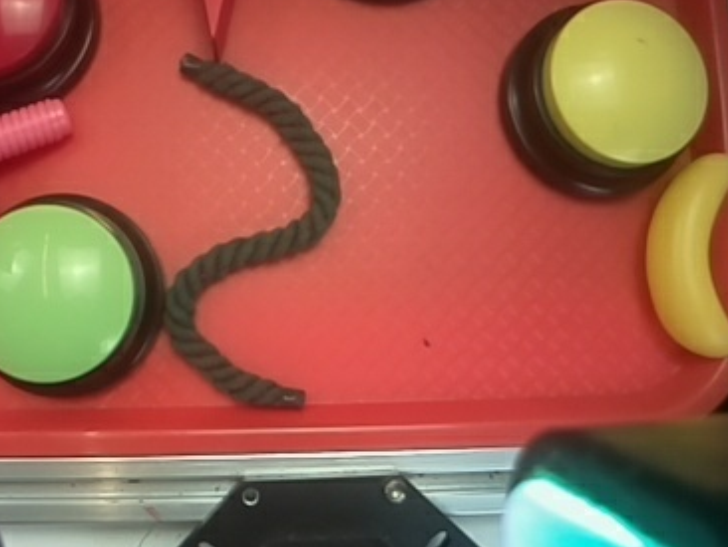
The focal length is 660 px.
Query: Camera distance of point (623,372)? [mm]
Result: It's roughly 305 mm from the lens.
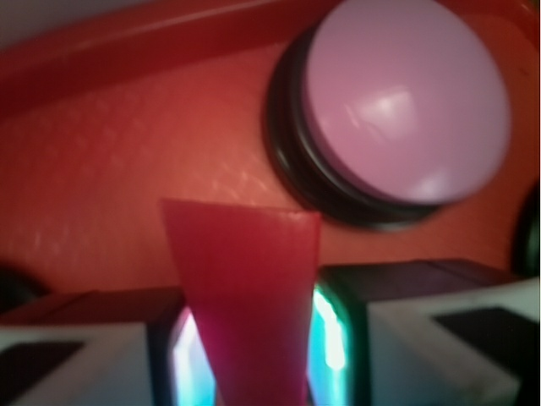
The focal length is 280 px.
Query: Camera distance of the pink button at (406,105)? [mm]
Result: It's roughly 80 mm from the lens.
